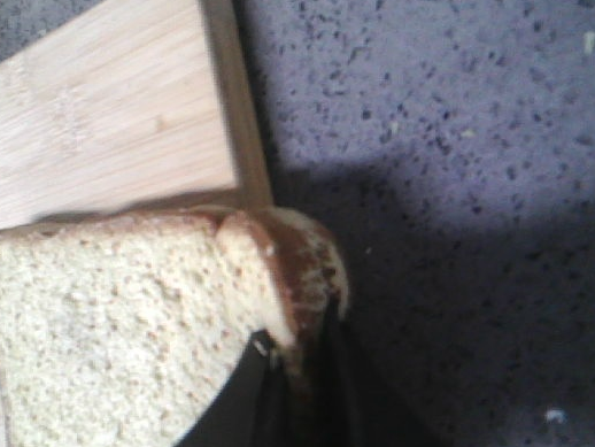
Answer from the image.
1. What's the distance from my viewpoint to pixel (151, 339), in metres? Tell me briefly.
The depth is 0.142 m.
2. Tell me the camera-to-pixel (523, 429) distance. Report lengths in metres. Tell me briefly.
Its depth is about 0.135 m.
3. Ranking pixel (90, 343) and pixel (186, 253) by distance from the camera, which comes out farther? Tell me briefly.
It would be pixel (90, 343).
